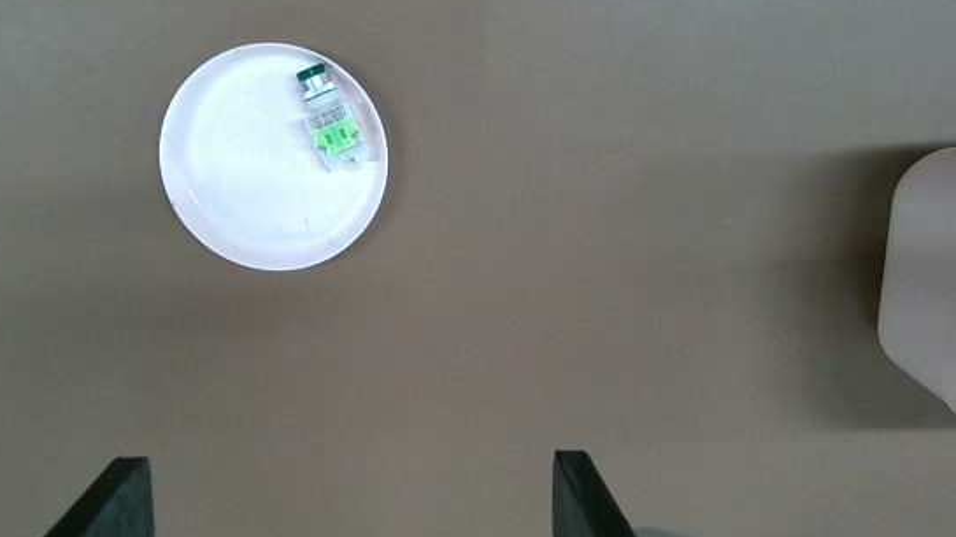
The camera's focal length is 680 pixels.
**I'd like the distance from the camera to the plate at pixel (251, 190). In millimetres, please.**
565 millimetres

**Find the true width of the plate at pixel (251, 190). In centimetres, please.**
18.4 centimetres

